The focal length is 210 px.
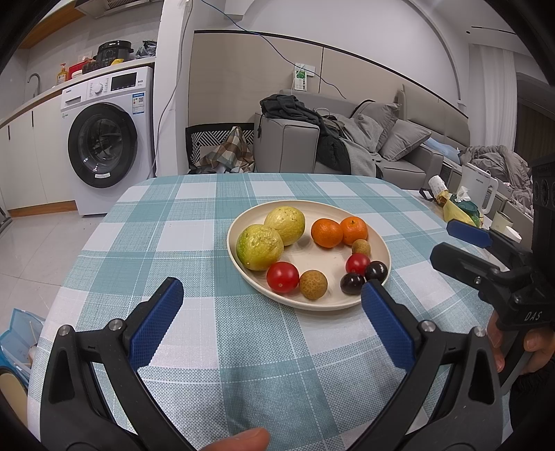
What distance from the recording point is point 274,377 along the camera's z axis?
0.419ft

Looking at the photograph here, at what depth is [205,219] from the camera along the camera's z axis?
311 mm

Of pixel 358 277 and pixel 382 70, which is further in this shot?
pixel 382 70

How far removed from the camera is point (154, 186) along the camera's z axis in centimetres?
40.1

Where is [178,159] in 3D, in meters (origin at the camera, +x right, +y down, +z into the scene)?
(-0.522, -0.330, 1.107)

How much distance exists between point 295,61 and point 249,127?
646 mm

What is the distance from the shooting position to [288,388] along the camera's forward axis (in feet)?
0.394

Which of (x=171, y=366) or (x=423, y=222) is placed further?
(x=423, y=222)

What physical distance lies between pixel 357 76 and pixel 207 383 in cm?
201.5

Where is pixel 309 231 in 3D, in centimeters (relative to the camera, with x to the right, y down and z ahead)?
(5.5, 1.9, 29.6)

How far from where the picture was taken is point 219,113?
141.1 centimetres

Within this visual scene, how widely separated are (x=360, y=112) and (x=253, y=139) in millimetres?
835

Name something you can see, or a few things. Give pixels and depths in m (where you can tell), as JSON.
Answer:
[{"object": "grey sofa", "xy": [401, 166], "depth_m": 1.206}, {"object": "teal checked cloth", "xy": [243, 347], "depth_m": 0.150}, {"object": "washing machine", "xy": [104, 139], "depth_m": 0.945}, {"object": "cream plate", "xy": [312, 306], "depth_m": 0.161}, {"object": "white kettle", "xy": [480, 187]}]

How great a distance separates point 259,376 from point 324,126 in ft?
3.418

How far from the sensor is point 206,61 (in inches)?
46.08

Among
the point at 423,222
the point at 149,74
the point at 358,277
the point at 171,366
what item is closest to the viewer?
the point at 171,366

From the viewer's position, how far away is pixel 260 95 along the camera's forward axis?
1398 millimetres

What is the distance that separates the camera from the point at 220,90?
1.315m
